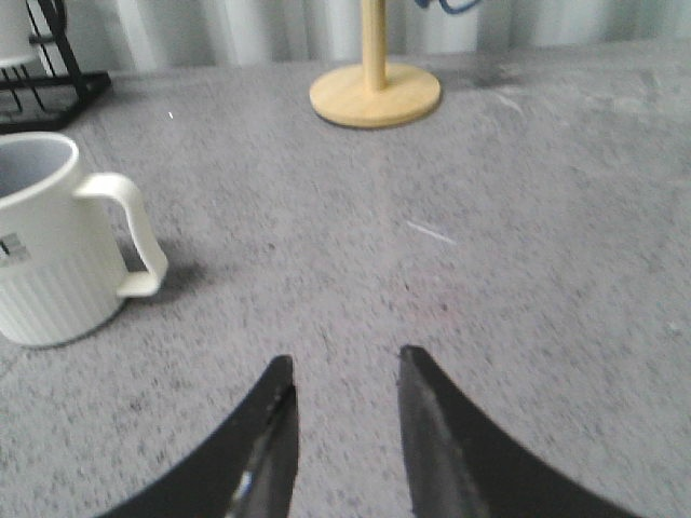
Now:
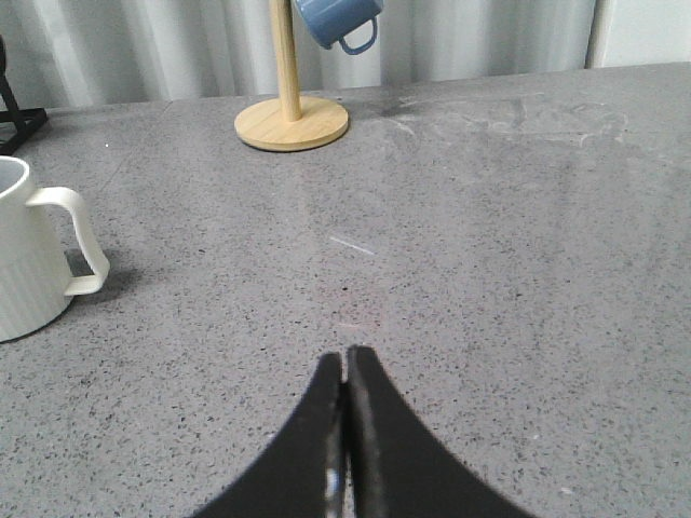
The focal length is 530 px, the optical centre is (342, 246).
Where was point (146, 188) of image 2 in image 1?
[211, 166]
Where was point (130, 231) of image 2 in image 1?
[192, 217]
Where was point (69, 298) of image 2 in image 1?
[122, 299]
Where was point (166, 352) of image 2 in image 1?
[229, 374]
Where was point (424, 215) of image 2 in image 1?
[540, 214]
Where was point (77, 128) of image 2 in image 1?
[140, 95]
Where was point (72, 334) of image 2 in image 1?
[124, 342]
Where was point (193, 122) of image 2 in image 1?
[264, 90]
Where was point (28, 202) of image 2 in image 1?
[75, 192]
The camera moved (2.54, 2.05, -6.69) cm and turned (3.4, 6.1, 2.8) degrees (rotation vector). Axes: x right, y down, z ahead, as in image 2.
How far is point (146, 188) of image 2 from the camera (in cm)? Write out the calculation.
In image 1: (211, 166)
Lens distortion: small
Corrected for the turn = (211, 166) rotated by (-3.4, -6.1, -2.8) degrees = (147, 204)
Parallax in y = 204 - 188 = 16 px
Pixels from centre = 204 - 246 = -42 px
Depth = (focal length * move down - pixels from centre * move ahead) / parallax = (530 * 2.05 - (-42) * (-6.69)) / 16 = (1086.5 - 280.98) / 16 = 805.52 / 16 = 50.3 cm
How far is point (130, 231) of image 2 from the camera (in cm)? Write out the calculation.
In image 1: (192, 217)
Lens distortion: small
Corrected for the turn = (192, 217) rotated by (-3.4, -6.1, -2.8) degrees = (129, 257)
Parallax in y = 257 - 231 = 26 px
Pixels from centre = 257 - 246 = 11 px
Depth = (focal length * move down - pixels from centre * move ahead) / parallax = (530 * 2.05 - 11 * (-6.69)) / 26 = (1086.5 - (-73.59)) / 26 = 1160.09 / 26 = 44.6 cm
